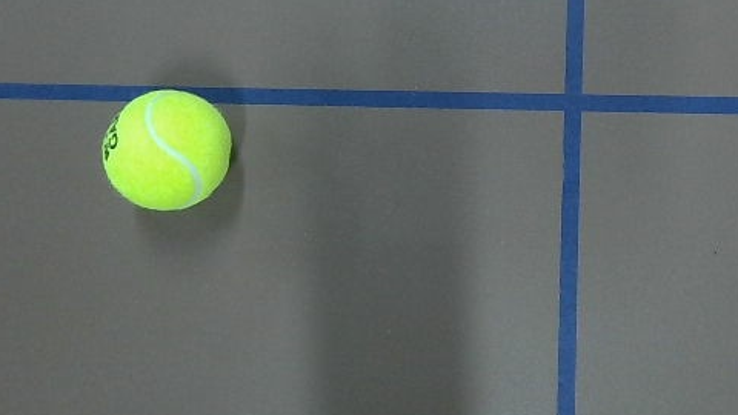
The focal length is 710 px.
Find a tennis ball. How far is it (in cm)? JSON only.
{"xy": [166, 145], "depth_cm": 37.3}
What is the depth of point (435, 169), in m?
0.422
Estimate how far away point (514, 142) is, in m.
0.419
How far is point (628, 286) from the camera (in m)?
0.406
